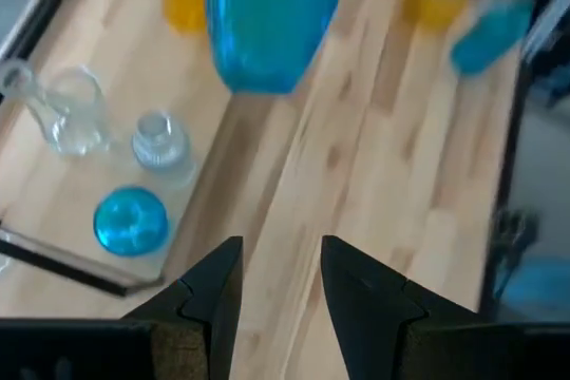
Q: Would a gripper nudging the yellow vase at 193,22 straight to the image's vertical midline push it right or left?
A: right B: left
A: A
Q: If the squarish blue vase at 266,32 and the rounder blue vase at 130,214 were accidentally swapped, on which side of the rounder blue vase at 130,214 would the squarish blue vase at 266,32 then be, right or left?
A: left B: right
A: A
Q: If the squarish blue vase at 266,32 were spun around to face directly away from the rounder blue vase at 130,214, which side of the picture would it be facing, right or left?
A: right B: left
A: A
Q: If the camera were focused on the rounder blue vase at 130,214, would switching to the squarish blue vase at 266,32 mean focusing nearer?
A: yes B: no
A: A
